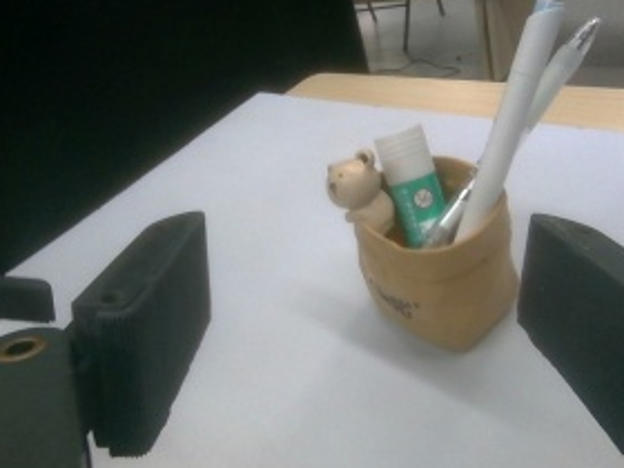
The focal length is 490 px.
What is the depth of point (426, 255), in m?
0.21
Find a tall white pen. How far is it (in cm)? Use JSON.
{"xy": [542, 25], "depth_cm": 18.5}
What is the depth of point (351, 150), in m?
0.45
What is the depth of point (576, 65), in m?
0.21
